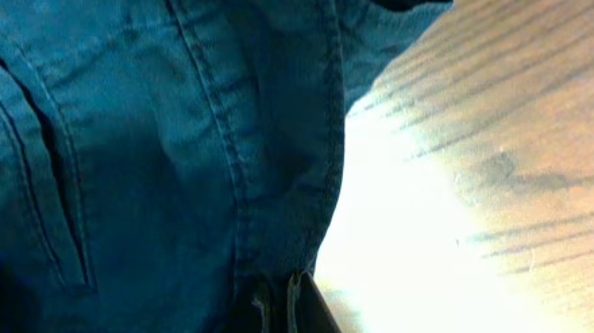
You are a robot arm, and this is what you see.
1. Give me the range from the camera to point x=412, y=171.
198 millimeters
2. Where along the depth axis is point x=566, y=329, counting from the camera?
273 millimeters
3. From the camera, how far is point x=382, y=281?
237 millimeters
4. What is the distance between point x=566, y=329 and point x=378, y=186, measured point to point?
169 millimeters
5. Can you tell how far point x=18, y=220 is from the camera?
183 millimeters
6. Who's farther from the camera here, point x=521, y=306 or point x=245, y=304?
point x=521, y=306
